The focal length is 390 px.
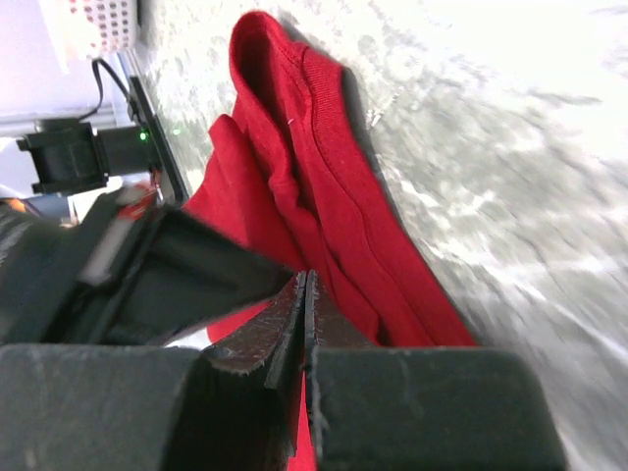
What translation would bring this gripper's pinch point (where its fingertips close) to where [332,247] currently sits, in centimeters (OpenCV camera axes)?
(1.1, -1.1, 5.1)

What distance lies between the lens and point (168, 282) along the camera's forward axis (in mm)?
178

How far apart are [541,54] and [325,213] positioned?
11.2 centimetres

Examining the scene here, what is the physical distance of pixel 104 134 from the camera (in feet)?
1.56

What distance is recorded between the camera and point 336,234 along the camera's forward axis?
0.629ft

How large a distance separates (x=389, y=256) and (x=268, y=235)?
0.08 metres

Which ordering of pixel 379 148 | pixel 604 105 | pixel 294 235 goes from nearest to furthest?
pixel 604 105 < pixel 379 148 < pixel 294 235

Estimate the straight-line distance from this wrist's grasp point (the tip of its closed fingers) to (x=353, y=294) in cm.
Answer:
5.4

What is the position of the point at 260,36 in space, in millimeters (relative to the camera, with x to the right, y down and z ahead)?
(-31, -100, 195)

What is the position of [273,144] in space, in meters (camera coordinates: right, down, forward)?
(-0.026, -0.048, 0.211)

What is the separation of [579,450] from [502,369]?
0.409 feet

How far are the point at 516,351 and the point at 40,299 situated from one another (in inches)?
6.55

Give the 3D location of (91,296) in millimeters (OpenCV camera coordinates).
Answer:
(-90, 25, 150)

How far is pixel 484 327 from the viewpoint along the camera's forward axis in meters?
0.14

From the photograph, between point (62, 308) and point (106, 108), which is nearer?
point (62, 308)

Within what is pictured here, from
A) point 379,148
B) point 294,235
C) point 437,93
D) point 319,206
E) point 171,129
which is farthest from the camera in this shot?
point 171,129

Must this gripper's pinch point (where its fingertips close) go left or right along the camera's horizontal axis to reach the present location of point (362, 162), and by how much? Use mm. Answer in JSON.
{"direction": "right", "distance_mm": 23}

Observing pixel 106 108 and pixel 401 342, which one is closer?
pixel 401 342

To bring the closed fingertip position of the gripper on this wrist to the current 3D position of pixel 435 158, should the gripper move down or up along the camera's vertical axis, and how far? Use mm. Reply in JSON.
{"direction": "up", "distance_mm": 46}

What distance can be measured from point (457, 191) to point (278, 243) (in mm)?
114

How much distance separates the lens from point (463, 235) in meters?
0.14

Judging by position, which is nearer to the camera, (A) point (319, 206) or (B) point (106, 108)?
(A) point (319, 206)

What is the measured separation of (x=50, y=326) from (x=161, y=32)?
35.3cm

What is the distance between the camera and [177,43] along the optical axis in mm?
353

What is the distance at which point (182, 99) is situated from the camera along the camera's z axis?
0.38m

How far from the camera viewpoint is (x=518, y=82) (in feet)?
0.36

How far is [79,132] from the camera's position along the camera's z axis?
447 mm
